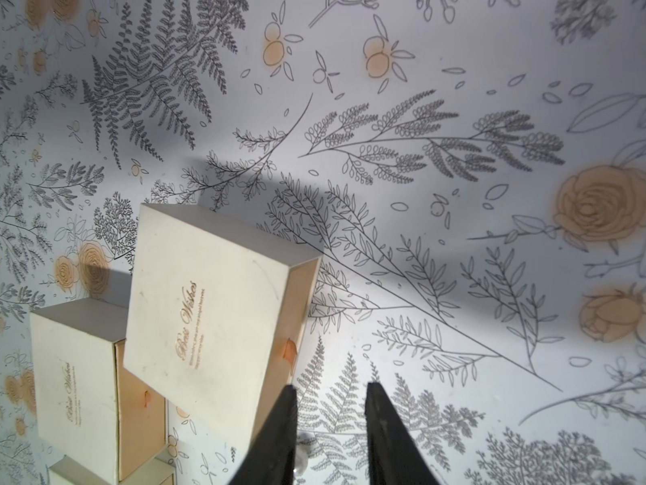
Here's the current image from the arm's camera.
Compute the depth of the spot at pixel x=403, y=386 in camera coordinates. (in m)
0.133
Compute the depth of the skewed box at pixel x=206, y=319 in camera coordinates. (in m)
0.133
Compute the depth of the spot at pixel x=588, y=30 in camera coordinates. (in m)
0.097
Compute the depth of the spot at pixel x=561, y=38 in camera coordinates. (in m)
0.100
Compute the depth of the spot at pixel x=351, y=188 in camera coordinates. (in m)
0.136
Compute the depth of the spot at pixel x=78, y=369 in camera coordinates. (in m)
0.178
